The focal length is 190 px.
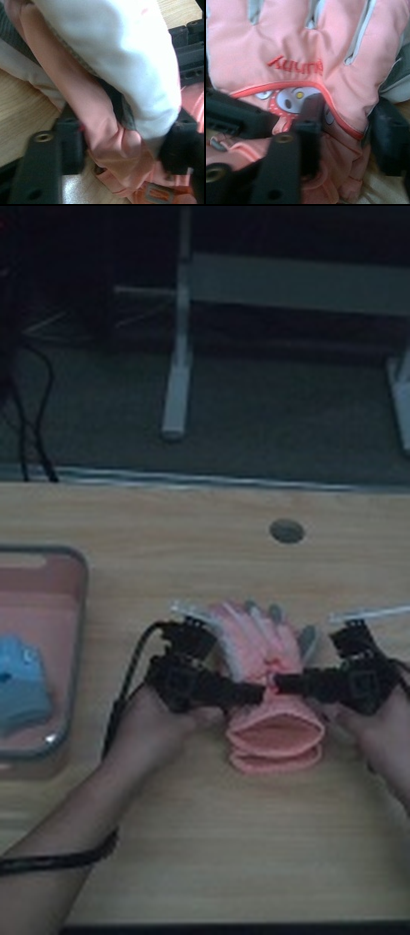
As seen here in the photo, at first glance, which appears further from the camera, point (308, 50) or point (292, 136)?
point (308, 50)

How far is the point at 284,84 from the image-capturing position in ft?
0.31

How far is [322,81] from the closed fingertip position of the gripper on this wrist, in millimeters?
29

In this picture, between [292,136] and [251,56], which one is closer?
[292,136]

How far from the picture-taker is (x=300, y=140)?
0.233ft

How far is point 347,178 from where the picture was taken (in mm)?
89

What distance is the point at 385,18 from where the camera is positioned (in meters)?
0.08

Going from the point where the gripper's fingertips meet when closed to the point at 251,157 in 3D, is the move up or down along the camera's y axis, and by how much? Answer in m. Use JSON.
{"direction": "down", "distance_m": 0.019}

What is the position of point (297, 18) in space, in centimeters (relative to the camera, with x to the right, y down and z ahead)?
(-0.5, -4.1, 9.1)

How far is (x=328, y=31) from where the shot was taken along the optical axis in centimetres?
8.8

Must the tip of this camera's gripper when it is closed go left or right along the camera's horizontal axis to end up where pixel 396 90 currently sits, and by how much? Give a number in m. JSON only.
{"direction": "right", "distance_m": 0.024}

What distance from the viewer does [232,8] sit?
97mm

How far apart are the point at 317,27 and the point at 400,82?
0.05 m

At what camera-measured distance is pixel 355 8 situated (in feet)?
0.27

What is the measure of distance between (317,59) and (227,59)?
4.5 cm

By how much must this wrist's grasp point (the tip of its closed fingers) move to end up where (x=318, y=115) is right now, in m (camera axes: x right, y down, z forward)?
(-0.015, -0.001, -0.032)

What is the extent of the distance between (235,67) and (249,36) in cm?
1.7

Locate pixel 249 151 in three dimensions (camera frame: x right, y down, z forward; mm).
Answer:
(-27, 23, 87)

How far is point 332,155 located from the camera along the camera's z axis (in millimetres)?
86

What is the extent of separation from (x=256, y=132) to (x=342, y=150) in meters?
0.04

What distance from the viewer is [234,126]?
0.287 feet

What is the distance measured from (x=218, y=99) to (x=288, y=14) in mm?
52

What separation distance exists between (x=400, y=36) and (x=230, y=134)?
90 mm

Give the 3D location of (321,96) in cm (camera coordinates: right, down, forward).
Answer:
(0.7, -0.3, 9.2)
